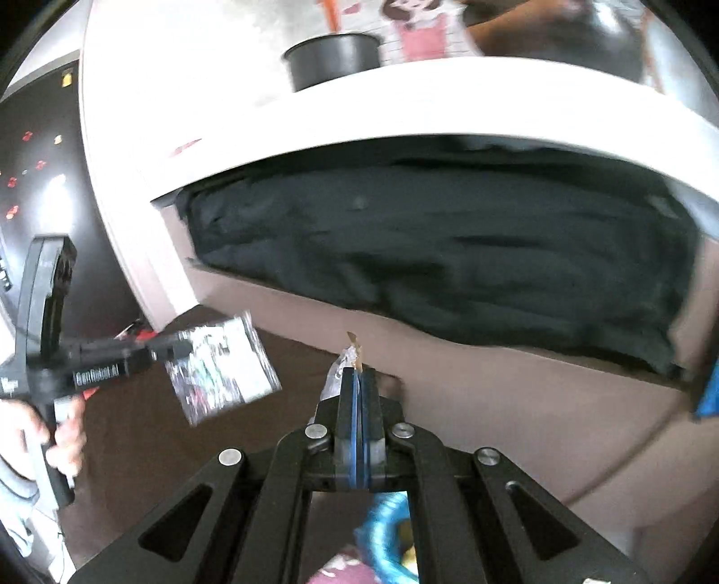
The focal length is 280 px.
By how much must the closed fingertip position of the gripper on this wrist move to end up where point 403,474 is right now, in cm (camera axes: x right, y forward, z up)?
(1.1, -6.5, -1.0)

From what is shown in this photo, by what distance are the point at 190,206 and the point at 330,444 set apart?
45.9 cm

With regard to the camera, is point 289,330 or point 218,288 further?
point 218,288

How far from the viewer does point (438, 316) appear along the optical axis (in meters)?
0.25

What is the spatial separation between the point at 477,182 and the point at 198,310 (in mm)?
626

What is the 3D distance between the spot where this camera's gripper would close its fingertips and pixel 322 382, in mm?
245

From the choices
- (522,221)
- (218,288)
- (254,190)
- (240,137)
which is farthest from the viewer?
(218,288)

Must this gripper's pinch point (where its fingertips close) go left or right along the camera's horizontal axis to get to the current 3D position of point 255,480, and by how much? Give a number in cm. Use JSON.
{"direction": "left", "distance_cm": 2.9}

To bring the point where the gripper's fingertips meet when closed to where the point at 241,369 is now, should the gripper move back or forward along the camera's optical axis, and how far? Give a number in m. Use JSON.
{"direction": "forward", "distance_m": 0.077}

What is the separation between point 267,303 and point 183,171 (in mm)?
264

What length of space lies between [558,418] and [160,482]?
499mm

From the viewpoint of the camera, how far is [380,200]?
21.8 cm

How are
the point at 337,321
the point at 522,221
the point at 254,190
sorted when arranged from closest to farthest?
the point at 522,221
the point at 254,190
the point at 337,321

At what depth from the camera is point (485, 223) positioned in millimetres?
184

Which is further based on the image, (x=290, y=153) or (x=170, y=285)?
(x=170, y=285)

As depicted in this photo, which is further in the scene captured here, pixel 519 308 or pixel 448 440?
pixel 448 440

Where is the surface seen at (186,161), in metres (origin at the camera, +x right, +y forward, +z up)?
(-0.257, 0.315, 0.209)

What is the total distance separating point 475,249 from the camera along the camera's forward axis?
0.642ft

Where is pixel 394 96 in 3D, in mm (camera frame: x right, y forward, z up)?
(25, 154, 145)

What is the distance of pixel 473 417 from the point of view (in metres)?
0.33

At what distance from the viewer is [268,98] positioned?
0.67 metres

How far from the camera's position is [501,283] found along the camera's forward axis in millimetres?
198

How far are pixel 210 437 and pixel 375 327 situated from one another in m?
0.26

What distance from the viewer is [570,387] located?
0.722 ft

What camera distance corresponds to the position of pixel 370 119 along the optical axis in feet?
0.57

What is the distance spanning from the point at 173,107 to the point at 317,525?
33.60 inches

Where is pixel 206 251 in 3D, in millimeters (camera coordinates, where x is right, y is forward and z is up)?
(-272, 434, 90)
